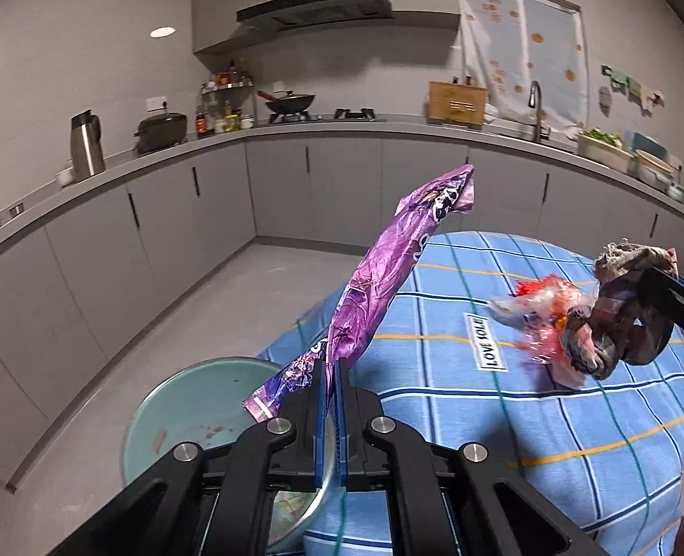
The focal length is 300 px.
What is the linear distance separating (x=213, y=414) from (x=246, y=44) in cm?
241.5

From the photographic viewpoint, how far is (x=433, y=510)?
0.151ft

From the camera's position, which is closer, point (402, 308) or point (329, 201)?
point (402, 308)

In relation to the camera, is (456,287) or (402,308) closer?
(402,308)

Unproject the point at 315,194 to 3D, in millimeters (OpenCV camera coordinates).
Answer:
(-146, -475, 1651)

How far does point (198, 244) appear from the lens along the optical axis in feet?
4.645

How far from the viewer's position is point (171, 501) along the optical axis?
43 mm

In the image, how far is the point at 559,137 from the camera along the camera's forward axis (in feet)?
4.678

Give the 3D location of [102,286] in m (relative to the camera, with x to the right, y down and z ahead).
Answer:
(-0.927, 0.020, 0.882)

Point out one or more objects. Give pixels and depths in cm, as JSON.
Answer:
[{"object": "pale green bin", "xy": [192, 412], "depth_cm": 31.4}, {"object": "blue checked cloth", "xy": [545, 412], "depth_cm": 22.4}, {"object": "long purple snack wrapper", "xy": [386, 276], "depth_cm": 13.9}]

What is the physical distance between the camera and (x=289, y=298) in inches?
57.46

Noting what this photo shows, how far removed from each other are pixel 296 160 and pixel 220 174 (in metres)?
0.428

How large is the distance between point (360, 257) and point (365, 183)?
0.449 metres

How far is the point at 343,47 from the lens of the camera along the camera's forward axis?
5.243 feet

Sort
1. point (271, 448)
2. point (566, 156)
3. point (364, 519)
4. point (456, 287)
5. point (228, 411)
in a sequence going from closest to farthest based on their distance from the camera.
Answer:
point (271, 448), point (364, 519), point (228, 411), point (456, 287), point (566, 156)

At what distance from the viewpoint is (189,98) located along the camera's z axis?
1.658 metres

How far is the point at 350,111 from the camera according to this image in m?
1.619

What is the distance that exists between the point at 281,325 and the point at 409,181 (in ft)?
3.098
